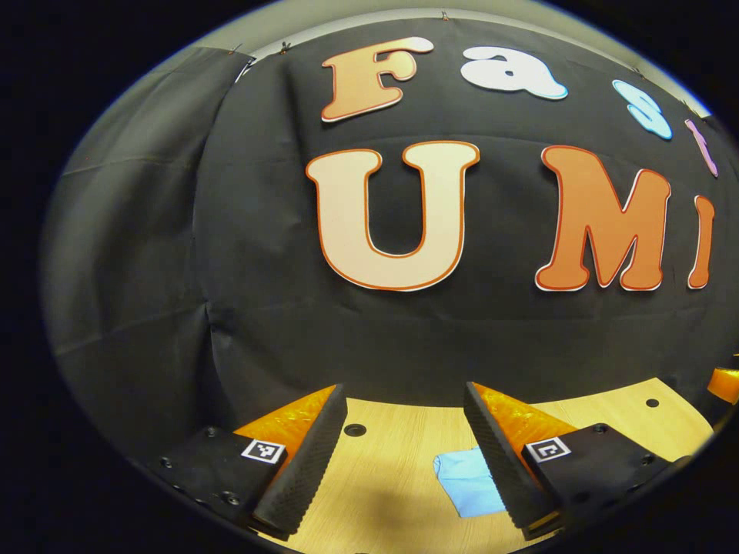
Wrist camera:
Operator: Camera-to-point x=396, y=412 range (centimeters)? Answer in JSON.
Robot: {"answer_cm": 55.3}
Operator: What's the distance to point x=279, y=394 from the camera position (centimeters)? Answer in JSON.
Robot: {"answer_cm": 57.9}
Operator: I need to know which is nearer the camera, point x=319, y=347 or point x=282, y=452. Answer in JSON.
Robot: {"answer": "point x=282, y=452"}
Operator: What's the range from the camera to point x=363, y=442 (centimeters)? Answer in JSON.
Robot: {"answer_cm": 43.9}
